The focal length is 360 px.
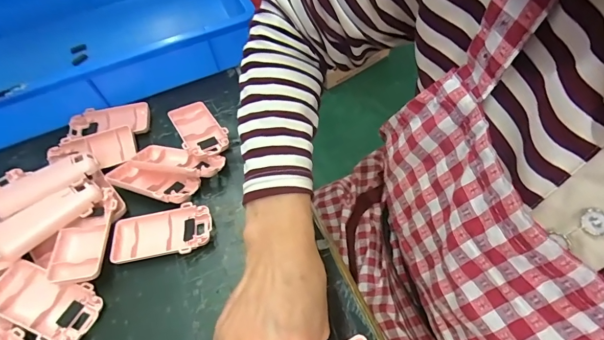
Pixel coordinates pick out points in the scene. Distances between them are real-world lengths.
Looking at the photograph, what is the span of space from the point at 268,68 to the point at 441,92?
139 mm

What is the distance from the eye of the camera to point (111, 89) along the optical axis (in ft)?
1.492

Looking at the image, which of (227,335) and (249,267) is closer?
(227,335)

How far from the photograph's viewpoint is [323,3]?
272 millimetres

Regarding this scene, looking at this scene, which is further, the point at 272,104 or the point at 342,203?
the point at 342,203

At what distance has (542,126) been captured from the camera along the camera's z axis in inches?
6.86

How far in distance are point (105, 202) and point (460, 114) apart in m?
0.348

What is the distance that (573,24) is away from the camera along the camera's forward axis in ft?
0.506

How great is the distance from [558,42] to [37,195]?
446mm

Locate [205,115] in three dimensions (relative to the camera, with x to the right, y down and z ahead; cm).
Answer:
(-12.1, -6.9, 45.6)

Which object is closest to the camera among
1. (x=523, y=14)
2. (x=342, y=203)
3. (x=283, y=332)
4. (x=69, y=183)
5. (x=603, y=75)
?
(x=603, y=75)

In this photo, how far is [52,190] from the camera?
373 millimetres

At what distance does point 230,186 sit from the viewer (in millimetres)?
409

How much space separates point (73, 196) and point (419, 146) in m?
0.335

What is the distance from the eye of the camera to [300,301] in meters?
0.230

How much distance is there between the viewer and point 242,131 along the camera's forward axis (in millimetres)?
296

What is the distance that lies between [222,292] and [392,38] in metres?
0.268

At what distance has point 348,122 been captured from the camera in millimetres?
1462

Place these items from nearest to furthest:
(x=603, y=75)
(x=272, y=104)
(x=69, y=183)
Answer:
(x=603, y=75)
(x=272, y=104)
(x=69, y=183)

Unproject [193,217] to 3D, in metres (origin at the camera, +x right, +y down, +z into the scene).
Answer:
(-0.111, 0.048, 0.377)

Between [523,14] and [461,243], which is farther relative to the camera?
[461,243]

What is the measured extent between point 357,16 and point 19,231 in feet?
1.175

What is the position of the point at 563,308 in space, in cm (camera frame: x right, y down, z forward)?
(12.9, 6.8, 17.9)
